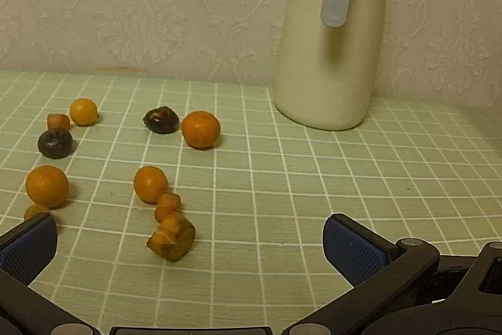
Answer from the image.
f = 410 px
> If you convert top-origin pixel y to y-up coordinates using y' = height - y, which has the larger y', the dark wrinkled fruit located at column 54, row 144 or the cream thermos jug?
The cream thermos jug
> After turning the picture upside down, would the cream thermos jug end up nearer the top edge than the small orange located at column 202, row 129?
No
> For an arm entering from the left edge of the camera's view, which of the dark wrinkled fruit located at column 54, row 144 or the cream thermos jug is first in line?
The dark wrinkled fruit
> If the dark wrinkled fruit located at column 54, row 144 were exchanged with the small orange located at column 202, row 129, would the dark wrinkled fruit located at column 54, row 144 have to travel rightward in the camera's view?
Yes
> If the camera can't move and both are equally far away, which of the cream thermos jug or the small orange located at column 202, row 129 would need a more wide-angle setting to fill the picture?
The cream thermos jug
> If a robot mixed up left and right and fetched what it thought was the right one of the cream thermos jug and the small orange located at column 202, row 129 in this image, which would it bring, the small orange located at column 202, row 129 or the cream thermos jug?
The small orange
